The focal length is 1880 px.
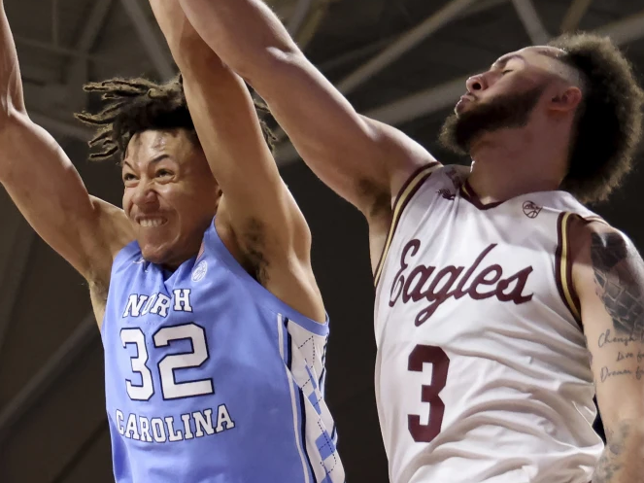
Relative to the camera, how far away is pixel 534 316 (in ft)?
13.0

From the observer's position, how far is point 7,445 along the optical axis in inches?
731

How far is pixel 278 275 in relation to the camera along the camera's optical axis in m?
4.41

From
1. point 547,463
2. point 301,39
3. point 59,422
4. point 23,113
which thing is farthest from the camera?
point 59,422

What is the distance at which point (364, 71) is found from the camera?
1519 centimetres

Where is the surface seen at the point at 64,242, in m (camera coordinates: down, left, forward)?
(0.00, 0.67, 4.85)

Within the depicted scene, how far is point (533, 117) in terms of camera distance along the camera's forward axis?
4.24 metres

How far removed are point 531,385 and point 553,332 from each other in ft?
0.42

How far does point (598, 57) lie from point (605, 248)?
0.59 meters

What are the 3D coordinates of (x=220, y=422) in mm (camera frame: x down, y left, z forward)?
(409, 229, 4268)

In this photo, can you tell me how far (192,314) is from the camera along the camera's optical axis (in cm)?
435

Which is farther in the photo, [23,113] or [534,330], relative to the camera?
[23,113]

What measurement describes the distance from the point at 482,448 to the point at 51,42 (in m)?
15.0

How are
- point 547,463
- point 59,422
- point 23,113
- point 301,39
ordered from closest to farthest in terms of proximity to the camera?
point 547,463, point 23,113, point 301,39, point 59,422

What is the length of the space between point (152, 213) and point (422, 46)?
47.4 ft

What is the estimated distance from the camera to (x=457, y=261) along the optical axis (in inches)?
161

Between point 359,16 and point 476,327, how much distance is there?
1457cm

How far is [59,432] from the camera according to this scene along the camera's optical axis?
18.7 m

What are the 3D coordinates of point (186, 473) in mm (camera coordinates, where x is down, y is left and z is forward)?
(526, 306, 4275)

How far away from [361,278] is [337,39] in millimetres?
3103

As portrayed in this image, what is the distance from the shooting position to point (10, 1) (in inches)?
704

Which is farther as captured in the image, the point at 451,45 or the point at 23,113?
the point at 451,45

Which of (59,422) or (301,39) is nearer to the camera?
(301,39)
